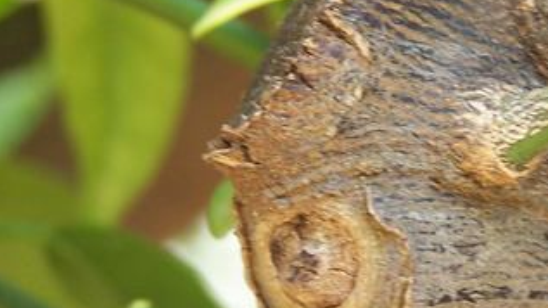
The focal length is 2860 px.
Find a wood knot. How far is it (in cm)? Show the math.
Position in the image: (315, 260)
Opposite edges: (294, 217), (337, 307)
Size in the image = sqrt((337 - 294)**2 + (307 - 217)**2) = 100 px
Actual size ~ 1.3 cm
Depth = focal length * actual size / size in the image = 2860 * 1.3 / 100 = 37.2 cm
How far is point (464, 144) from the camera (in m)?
0.373
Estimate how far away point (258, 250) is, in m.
0.378
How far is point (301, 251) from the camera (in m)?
0.375
